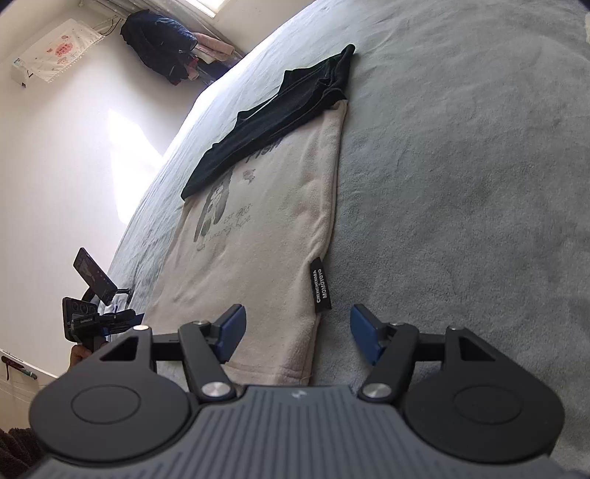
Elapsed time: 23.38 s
Q1. Which one is closer to the lens, the black side label located at <321, 285> or the point located at <280, 118>, in this image? Answer in JSON.
A1. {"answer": "black side label"}

Q2. Report the depth value at pixel <195, 199>. (in centimetres) Answer in JSON.
A2. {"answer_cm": 49.2}

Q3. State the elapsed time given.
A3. The elapsed time is 23.38 s.

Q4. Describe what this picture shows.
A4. A black gripper with blue-lined fingertips is over a grey cloth-like surface where a beige and black garment is laid out, while another gripper device is visible at the left and dark clothes hang in the background.

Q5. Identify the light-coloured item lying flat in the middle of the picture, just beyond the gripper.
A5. It is a beige garment with a dark printed design and black fabric at its far end.

